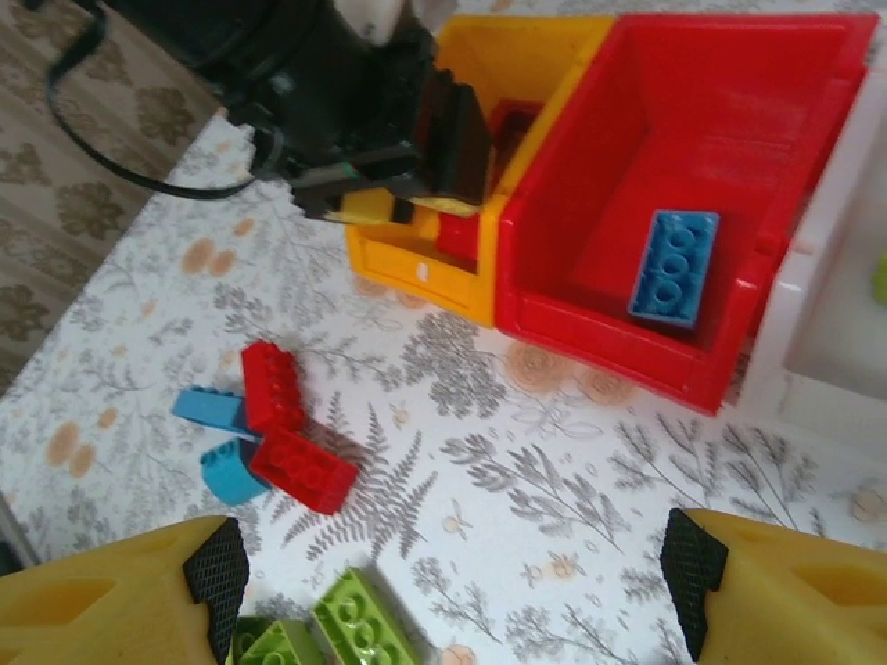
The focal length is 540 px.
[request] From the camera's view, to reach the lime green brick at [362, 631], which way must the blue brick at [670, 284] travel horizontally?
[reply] left
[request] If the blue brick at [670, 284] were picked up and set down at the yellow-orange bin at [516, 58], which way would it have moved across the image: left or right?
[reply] left
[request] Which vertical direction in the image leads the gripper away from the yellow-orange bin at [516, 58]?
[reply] down
